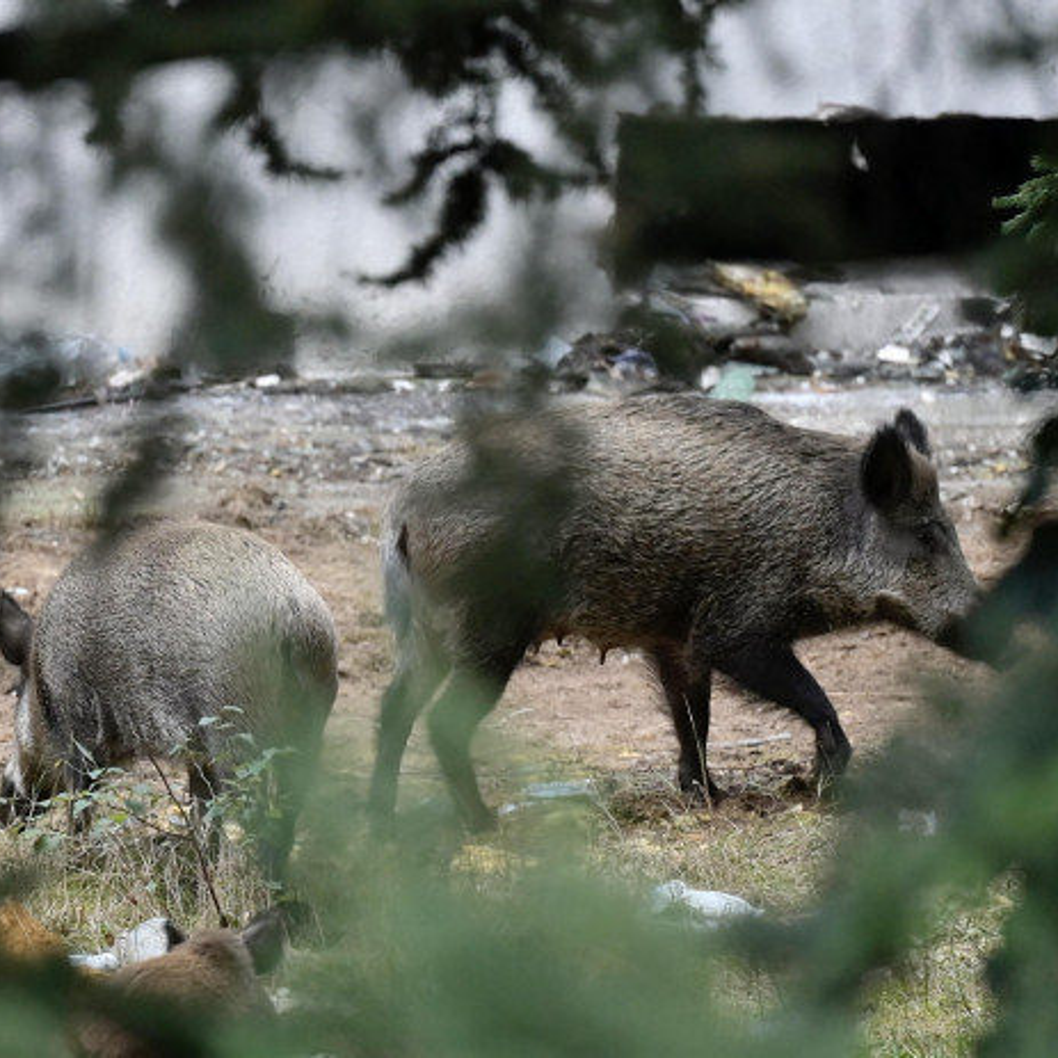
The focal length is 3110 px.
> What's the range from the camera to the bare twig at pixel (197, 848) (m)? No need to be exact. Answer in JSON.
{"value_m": 4.9}
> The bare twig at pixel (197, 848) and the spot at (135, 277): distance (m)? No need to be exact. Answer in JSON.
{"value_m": 2.6}
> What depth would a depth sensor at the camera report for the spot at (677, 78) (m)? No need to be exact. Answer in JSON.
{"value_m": 2.4}
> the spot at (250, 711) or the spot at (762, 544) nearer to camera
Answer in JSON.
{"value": "spot at (250, 711)"}
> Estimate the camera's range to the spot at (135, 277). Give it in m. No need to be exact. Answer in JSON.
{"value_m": 2.4}
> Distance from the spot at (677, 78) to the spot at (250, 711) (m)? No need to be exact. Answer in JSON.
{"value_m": 3.4}
